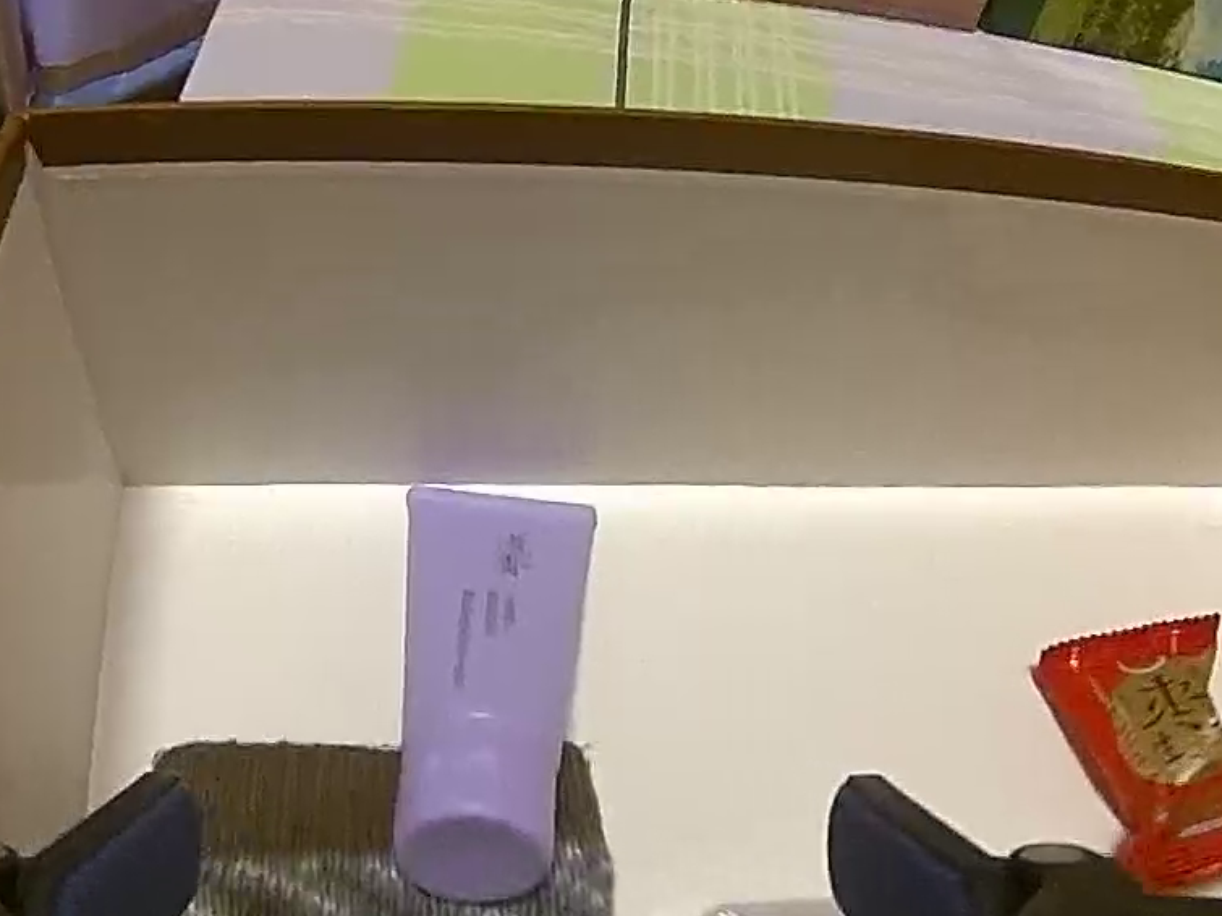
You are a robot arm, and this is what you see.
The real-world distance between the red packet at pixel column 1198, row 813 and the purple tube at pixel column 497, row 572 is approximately 16.7 centimetres.
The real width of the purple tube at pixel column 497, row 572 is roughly 3.2 centimetres.
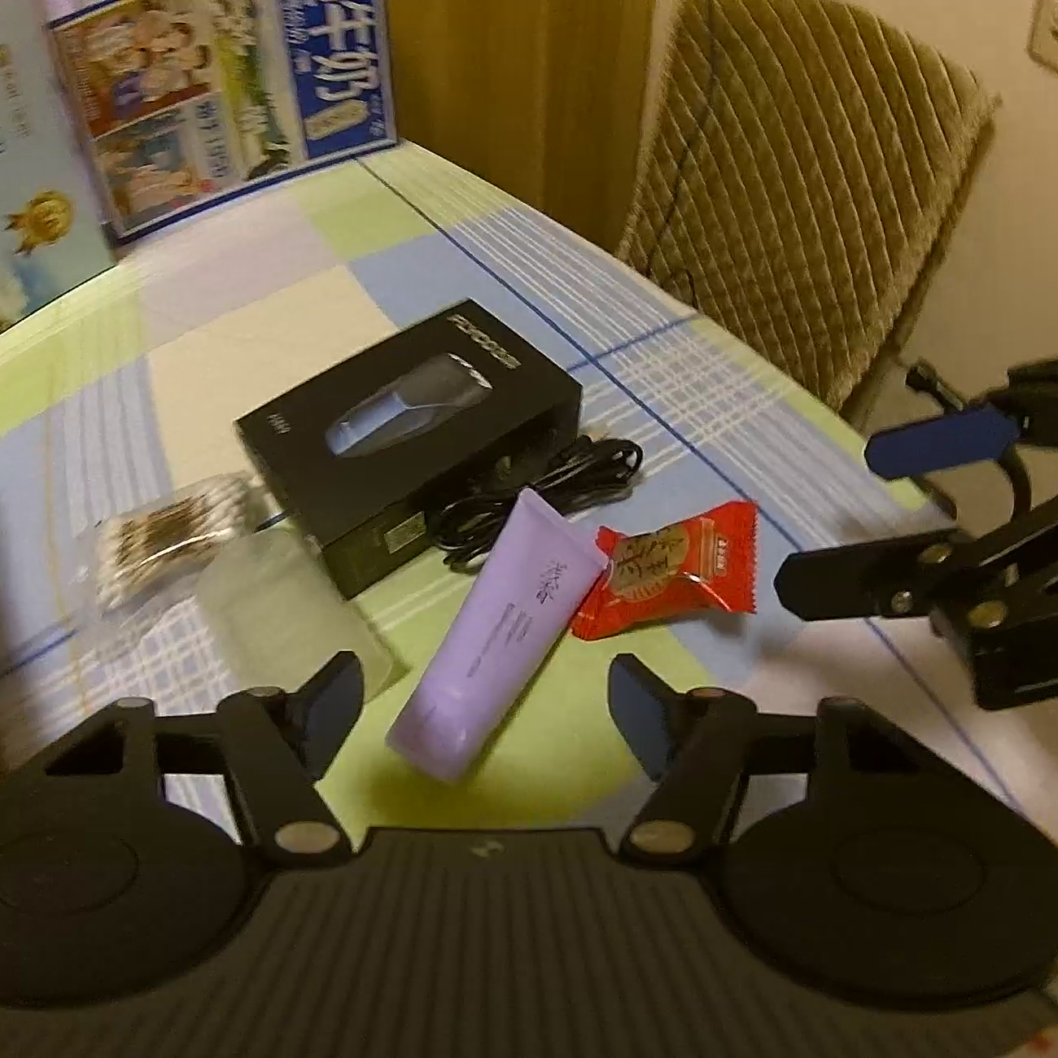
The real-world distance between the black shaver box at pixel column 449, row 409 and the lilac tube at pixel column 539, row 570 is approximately 7.1 centimetres.
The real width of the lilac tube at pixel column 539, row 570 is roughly 3.3 centimetres.
